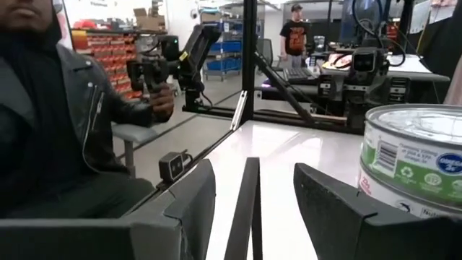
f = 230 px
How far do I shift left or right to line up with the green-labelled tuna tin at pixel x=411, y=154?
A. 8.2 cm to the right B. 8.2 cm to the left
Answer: A
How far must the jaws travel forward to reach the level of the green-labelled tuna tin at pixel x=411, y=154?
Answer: 1.3 cm
